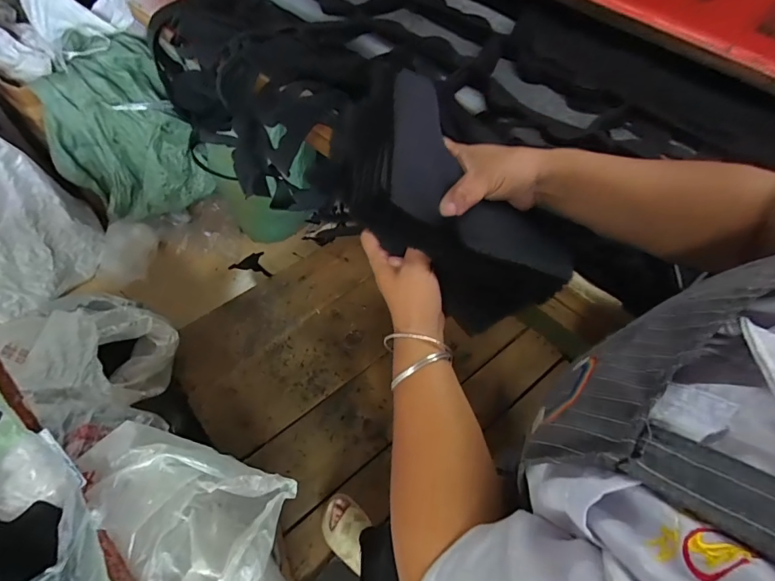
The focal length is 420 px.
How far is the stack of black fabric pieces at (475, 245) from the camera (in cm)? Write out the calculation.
Edges: (355, 106), (520, 310)
True size ≈ 23.8 cm
Apparent size = √((520 − 355)² + (310 − 106)²) = 262 px
Distance = focal length × true size ÷ apparent size = 420 × 23.8 ÷ 262 = 38.2 cm
